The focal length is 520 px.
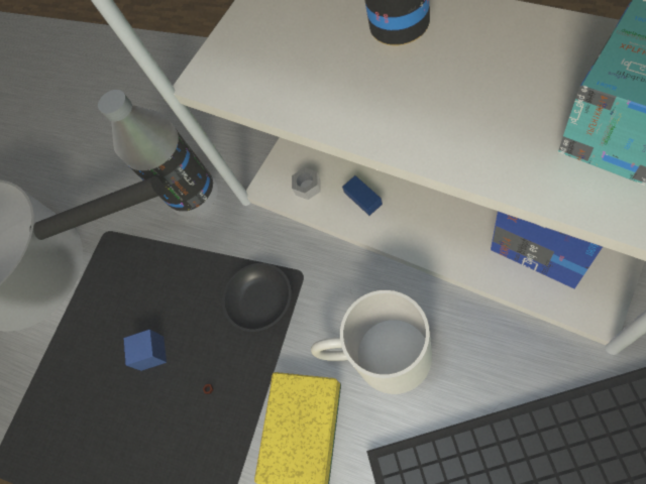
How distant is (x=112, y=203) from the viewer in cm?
57.1

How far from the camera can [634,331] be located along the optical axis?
0.433 meters

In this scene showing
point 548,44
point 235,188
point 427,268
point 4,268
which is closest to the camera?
point 548,44

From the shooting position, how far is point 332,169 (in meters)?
0.647

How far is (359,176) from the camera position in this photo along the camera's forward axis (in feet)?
2.080

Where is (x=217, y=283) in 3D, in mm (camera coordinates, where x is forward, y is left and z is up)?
(630, 128, -51)

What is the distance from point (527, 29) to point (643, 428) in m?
0.364

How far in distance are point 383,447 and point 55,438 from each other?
0.375 metres

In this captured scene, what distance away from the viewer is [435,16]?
0.453 metres

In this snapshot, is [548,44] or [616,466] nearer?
[548,44]

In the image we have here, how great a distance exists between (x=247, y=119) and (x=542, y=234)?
284 millimetres

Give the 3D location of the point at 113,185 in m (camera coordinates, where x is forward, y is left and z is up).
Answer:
(0.732, 0.294, 0.080)

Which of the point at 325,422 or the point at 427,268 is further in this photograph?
the point at 427,268

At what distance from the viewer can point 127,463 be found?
0.563 m

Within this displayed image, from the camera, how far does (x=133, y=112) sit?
1.777 ft

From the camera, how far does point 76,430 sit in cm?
59.2

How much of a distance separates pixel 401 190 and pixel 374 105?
20.0cm
